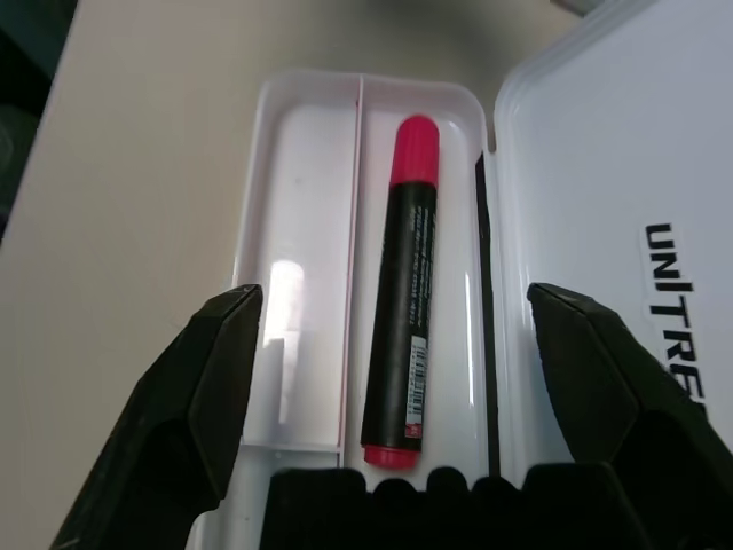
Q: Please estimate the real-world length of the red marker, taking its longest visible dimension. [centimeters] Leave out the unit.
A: 12.5
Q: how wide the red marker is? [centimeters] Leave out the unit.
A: 1.7
